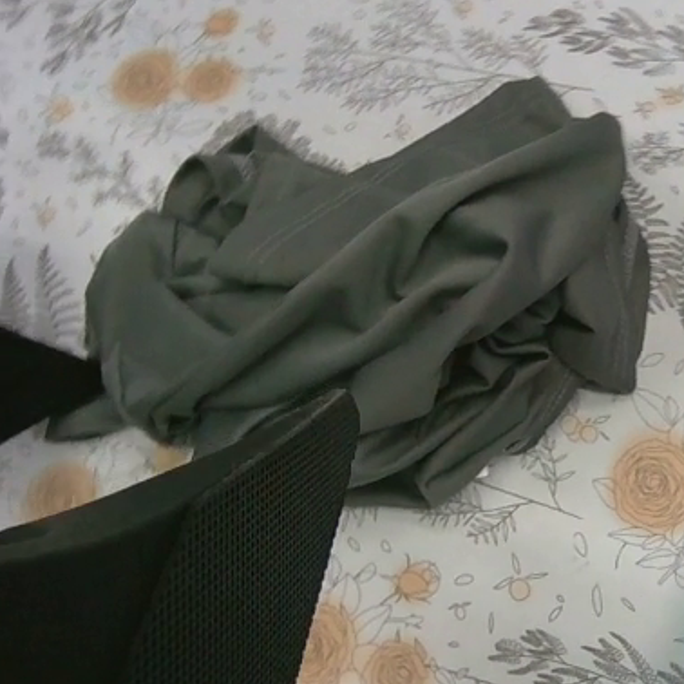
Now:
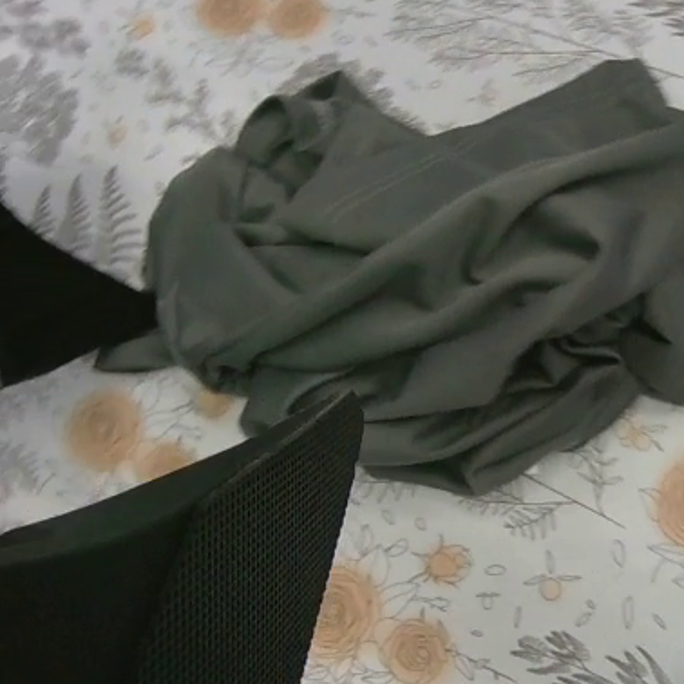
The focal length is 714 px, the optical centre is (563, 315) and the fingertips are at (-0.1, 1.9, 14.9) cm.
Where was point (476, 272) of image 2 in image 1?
[400, 288]
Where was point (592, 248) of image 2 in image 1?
[502, 249]
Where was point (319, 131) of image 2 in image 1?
[241, 183]
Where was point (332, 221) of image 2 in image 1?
[258, 262]
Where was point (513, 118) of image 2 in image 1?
[423, 145]
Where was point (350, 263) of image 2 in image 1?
[278, 297]
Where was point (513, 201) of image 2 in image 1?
[424, 217]
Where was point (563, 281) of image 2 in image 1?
[477, 282]
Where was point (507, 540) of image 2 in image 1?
[471, 548]
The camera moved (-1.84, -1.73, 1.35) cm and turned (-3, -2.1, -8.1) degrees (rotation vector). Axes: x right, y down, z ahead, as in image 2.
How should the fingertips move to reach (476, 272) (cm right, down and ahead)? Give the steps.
In image 1: (400, 288)
Lens distortion: small
Without the rotation = (400, 288) rotated by (3, 2.1, 8.1) degrees = (435, 230)
Disparity in y = 230 − 272 = -42 px
Pixels from centre = 230 − 315 = -85 px
Depth = (focal length × move down − pixels from centre × move ahead) ÷ disparity = (714 × (-1.73) − (-85) × 1.35) ÷ (-42) = (-1235.22 − (-114.75)) ÷ (-42) = -1120.47 ÷ (-42) = 26.7 cm
Right of the camera = (x − centre x) × depth ÷ focal length = (476 − 563) × 26.7 ÷ 714 = -3.3 cm
Down from the camera = (y − centre y) × depth ÷ focal length = (272 − 315) × 26.7 ÷ 714 = -1.6 cm
Offset = (right, down, depth) − fingertips = (-3.3, -1.6, 26.7) − (-0.1, 1.9, 14.9) = (-3.2, -3.5, 11.8) cm
If I closed now, would that point be between the fingertips? no
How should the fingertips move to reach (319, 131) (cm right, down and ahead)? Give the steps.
In image 1: (241, 183)
Lens distortion: small
Without the rotation = (241, 183) rotated by (3, 2.1, 8.1) degrees = (292, 104)
Disparity in x = 292 − 319 = -27 px
Pixels from centre = 292 − 563 = -271 px
Depth = (focal length × move right − pixels from centre × move ahead) ÷ disparity = (714 × (-1.84) − (-271) × 1.35) ÷ (-27) = (-1313.76 − (-365.85)) ÷ (-27) = -947.91 ÷ (-27) = 35.1 cm
Right of the camera ≈ -12.1 cm
Down from the camera ≈ -9.1 cm
Offset = (right, down, depth) − fingertips = (-12.1, -9.1, 35.1) − (-0.1, 1.9, 14.9) = (-12.0, -11.0, 20.2) cm
If I closed now, would that point be between the fingertips? no
